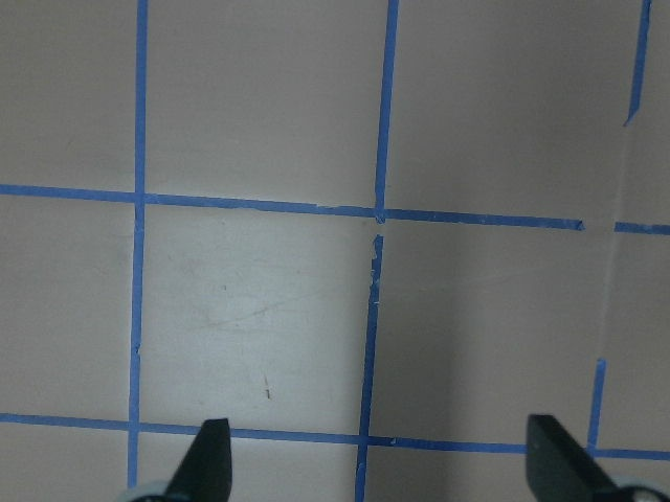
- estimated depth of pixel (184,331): 49.6cm.
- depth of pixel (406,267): 48.9cm.
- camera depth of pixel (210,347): 49.8cm.
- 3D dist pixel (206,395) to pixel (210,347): 5.1cm.
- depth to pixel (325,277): 49.1cm.
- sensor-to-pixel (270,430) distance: 50.7cm.
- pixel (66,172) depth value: 47.9cm.
